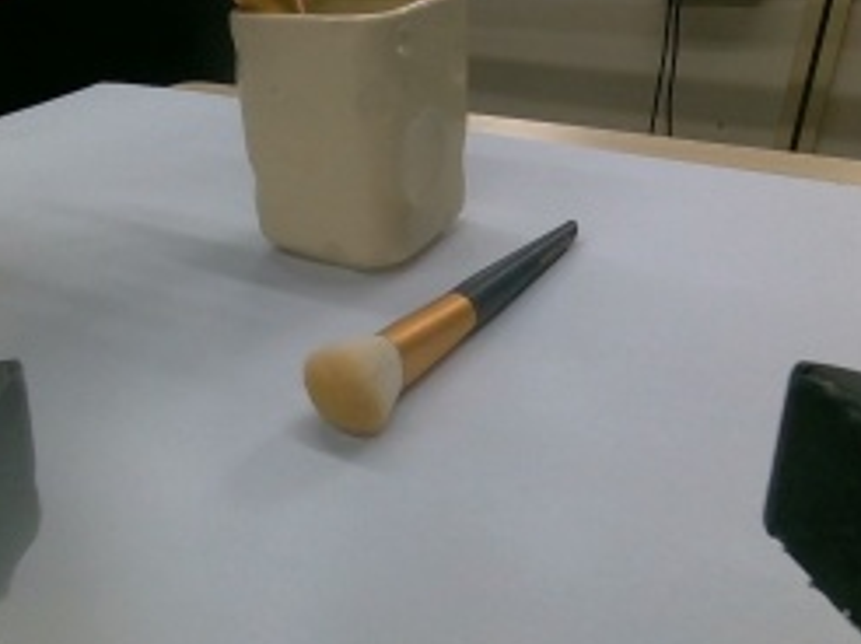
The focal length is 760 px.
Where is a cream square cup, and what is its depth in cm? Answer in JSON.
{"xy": [351, 75], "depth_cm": 28.6}
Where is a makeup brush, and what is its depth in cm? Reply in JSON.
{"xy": [362, 369], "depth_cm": 23.2}
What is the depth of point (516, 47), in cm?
152.2
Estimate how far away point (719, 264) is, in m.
0.318
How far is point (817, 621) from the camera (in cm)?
17.3
